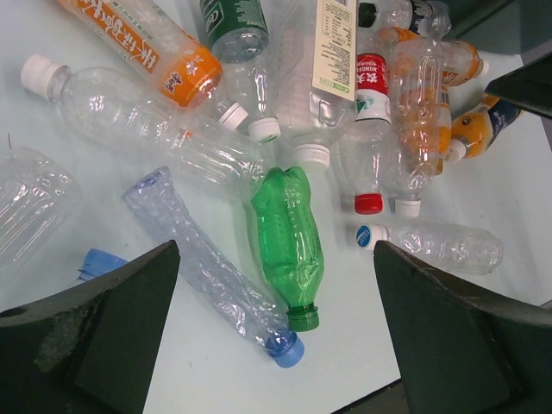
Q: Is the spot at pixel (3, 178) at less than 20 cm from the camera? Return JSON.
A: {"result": false}
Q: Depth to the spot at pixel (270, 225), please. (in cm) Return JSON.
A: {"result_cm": 33.3}
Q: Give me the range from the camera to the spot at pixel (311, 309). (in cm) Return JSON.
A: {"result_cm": 32.9}
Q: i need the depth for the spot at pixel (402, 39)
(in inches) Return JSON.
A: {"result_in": 16.8}
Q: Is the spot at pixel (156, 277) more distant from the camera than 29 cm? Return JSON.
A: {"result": false}
